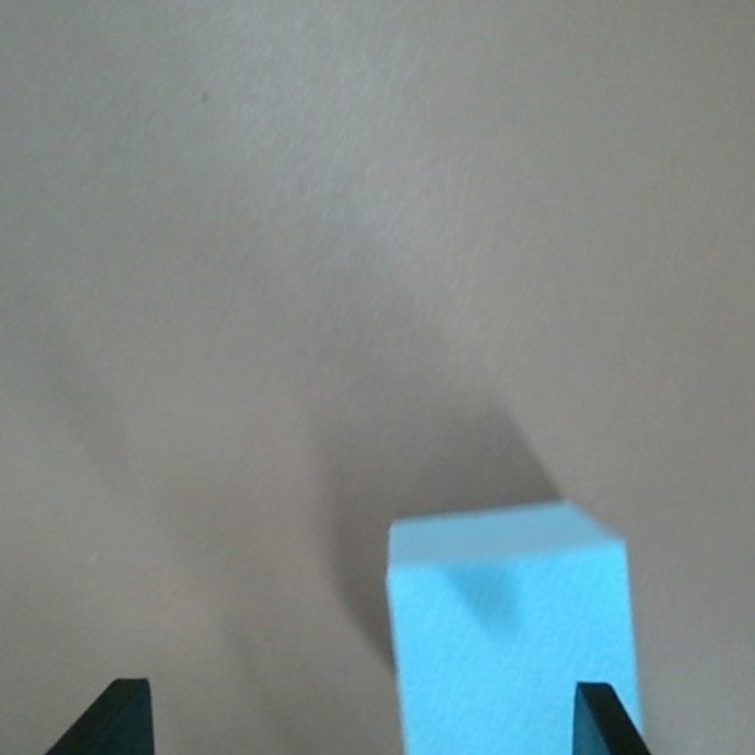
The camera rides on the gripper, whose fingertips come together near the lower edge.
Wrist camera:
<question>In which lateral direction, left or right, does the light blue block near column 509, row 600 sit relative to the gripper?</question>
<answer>Right</answer>
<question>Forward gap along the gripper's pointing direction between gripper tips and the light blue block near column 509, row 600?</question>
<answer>~1.5 cm</answer>
